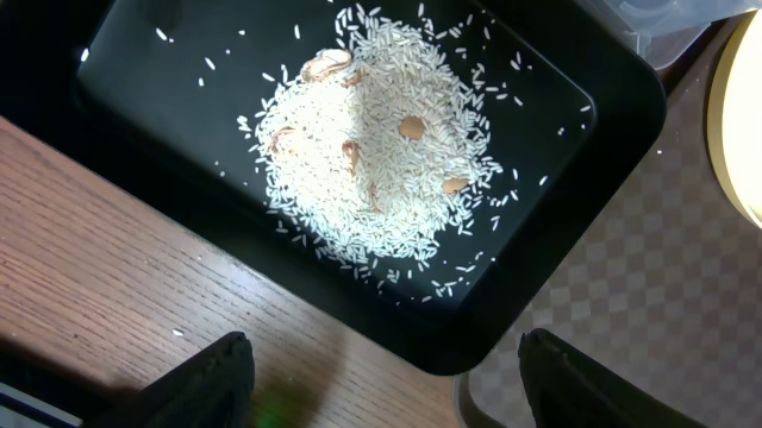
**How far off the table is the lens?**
21.7 cm

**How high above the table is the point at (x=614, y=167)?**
2.2 cm

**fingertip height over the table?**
13.2 cm

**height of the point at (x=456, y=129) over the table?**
0.0 cm

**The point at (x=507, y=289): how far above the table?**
1.7 cm

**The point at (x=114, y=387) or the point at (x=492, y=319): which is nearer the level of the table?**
The point at (x=114, y=387)

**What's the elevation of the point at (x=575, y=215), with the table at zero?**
2.1 cm

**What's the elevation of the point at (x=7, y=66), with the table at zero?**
3.1 cm

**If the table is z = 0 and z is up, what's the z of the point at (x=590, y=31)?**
2.6 cm

